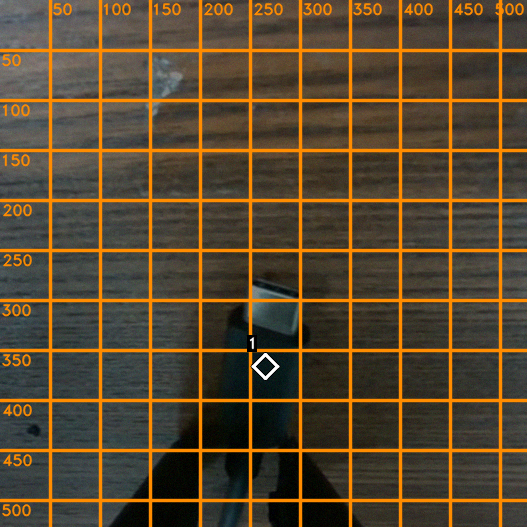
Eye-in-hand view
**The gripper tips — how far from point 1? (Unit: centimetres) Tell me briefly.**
About 2.6 cm.

